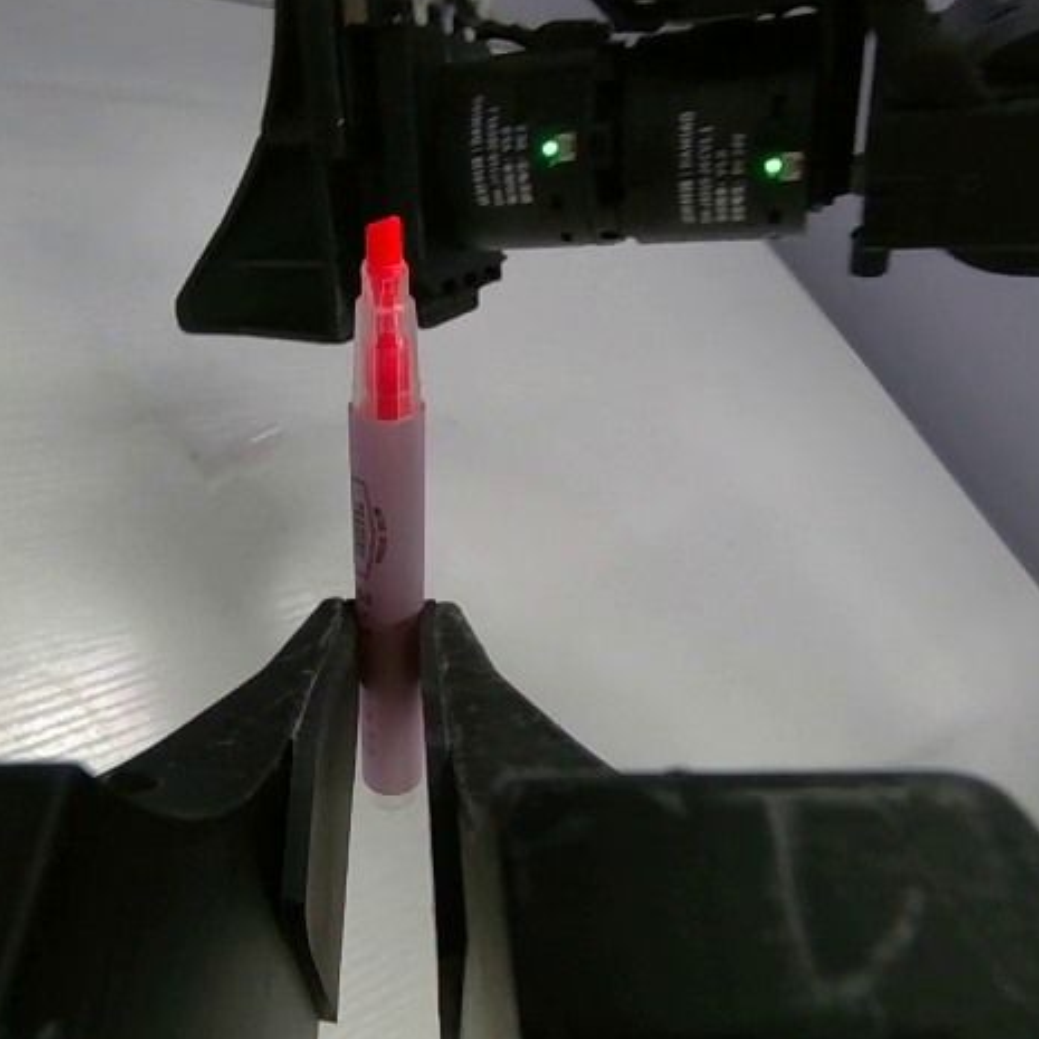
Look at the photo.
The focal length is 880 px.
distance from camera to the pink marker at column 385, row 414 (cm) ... 12.1
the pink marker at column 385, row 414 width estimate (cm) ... 1.0
